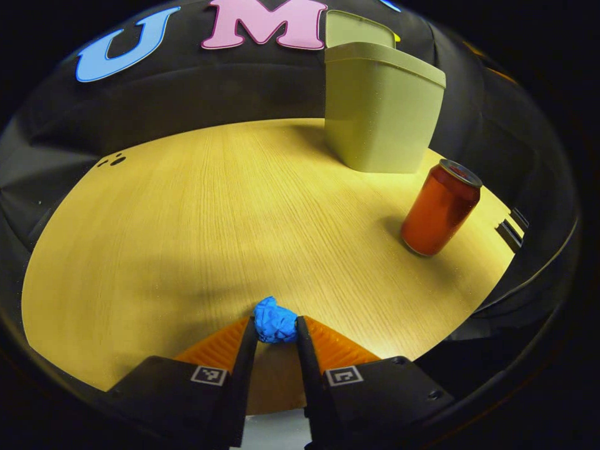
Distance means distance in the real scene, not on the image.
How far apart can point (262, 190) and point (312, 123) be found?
1.431 ft

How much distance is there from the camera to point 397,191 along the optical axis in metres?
0.309

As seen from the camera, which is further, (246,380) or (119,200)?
(119,200)

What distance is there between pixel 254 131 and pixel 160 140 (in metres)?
0.316

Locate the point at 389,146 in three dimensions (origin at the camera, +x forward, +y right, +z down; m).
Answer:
(0.303, 0.160, -0.155)

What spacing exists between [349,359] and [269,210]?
0.205 m

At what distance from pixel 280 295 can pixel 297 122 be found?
60.0cm

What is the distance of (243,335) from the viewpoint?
0.100 m

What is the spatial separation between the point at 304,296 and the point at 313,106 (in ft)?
2.136

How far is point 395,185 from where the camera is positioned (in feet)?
1.056

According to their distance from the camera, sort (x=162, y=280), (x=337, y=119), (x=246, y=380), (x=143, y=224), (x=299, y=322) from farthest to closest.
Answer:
(x=337, y=119) > (x=143, y=224) > (x=162, y=280) > (x=299, y=322) > (x=246, y=380)

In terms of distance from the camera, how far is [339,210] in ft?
0.839

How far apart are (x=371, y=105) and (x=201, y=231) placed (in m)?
0.320

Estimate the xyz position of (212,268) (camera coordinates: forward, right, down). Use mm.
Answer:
(178, -85, 48)

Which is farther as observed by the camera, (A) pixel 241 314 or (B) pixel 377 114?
(B) pixel 377 114

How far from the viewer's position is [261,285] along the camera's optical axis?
171mm

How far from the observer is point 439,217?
169 millimetres

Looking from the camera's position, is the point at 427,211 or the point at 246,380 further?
the point at 427,211

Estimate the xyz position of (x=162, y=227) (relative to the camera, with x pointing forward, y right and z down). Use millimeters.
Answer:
(209, -172, 2)

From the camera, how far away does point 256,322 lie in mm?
120

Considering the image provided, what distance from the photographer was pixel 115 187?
10.89 inches

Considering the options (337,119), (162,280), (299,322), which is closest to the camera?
(299,322)

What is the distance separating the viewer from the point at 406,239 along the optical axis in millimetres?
214
